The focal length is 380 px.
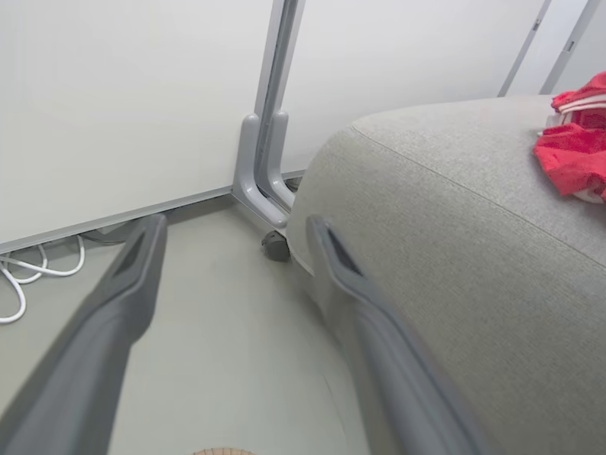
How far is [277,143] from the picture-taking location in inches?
31.38

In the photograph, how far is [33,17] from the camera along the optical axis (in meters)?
0.377

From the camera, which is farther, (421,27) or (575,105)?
(421,27)

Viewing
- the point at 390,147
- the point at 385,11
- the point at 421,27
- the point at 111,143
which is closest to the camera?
the point at 390,147

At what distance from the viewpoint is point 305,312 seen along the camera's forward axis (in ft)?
2.178

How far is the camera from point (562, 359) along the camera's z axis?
34.9cm

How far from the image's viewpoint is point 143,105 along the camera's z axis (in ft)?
1.775

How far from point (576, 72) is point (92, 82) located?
144.8cm

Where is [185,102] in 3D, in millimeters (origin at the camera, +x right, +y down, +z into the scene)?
(-196, -210, 591)

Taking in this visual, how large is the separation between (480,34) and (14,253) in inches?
50.64

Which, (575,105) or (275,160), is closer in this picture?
(575,105)

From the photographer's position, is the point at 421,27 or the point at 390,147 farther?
the point at 421,27

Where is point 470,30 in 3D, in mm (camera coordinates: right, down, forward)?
(463, -546, 1052)

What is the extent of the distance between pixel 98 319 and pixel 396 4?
0.919 meters

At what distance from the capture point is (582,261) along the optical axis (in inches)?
13.60

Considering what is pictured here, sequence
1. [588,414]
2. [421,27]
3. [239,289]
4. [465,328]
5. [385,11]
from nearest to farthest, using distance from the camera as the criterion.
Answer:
1. [588,414]
2. [465,328]
3. [239,289]
4. [385,11]
5. [421,27]

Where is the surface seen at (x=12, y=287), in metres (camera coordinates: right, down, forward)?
(-0.462, 0.100, 0.535)

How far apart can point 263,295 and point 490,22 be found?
1.034 meters

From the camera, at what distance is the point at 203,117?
0.634 meters

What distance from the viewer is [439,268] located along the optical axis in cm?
41.5

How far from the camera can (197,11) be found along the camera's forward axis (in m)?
0.516

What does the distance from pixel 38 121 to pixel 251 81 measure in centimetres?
36.4

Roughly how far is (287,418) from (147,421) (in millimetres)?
181
